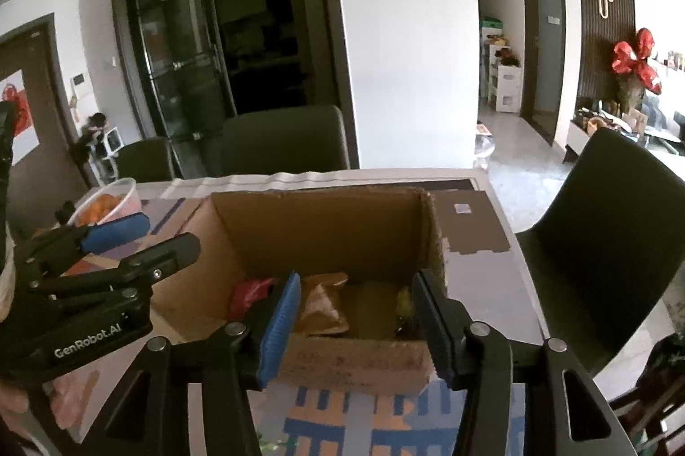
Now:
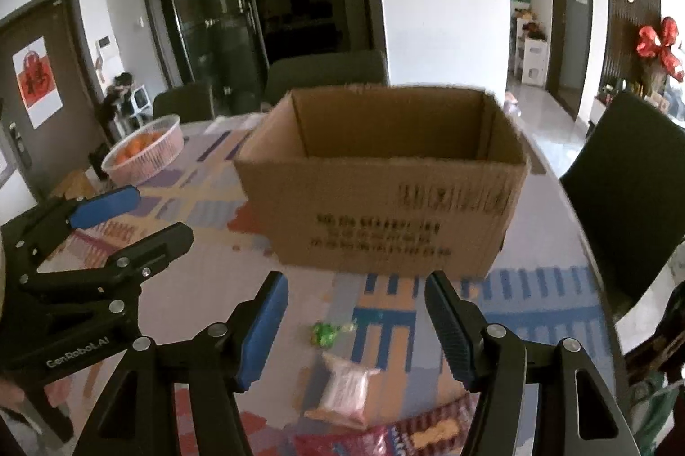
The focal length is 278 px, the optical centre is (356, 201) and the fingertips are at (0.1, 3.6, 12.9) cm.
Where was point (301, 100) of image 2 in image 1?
[223, 206]
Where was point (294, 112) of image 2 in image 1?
[218, 217]
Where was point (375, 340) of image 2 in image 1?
[305, 453]
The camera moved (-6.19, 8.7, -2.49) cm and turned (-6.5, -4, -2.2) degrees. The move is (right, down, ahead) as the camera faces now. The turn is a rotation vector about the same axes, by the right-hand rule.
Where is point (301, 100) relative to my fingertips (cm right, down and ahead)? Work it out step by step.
Match in image 1: (223, 206)
Lens distortion: too large to triangulate
Depth by eye ~ 31.5 cm
Right of the camera ~ -6.7 cm
Down from the camera ~ -12.2 cm
From the fingertips = (right, down, depth) - fingertips = (-6.7, -12.2, 31.5) - (0.1, 3.6, 12.9) = (-6.8, -15.8, 18.6) cm
Between the fingers? no
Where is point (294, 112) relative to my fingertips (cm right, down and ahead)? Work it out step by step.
Match in image 1: (218, 217)
Lens distortion: too large to triangulate
Depth by eye ~ 32.5 cm
Right of the camera ~ -7.7 cm
Down from the camera ~ -10.9 cm
From the fingertips = (right, down, depth) - fingertips = (-7.7, -10.9, 32.5) - (0.1, 3.6, 12.9) = (-7.8, -14.5, 19.6) cm
Between the fingers? no
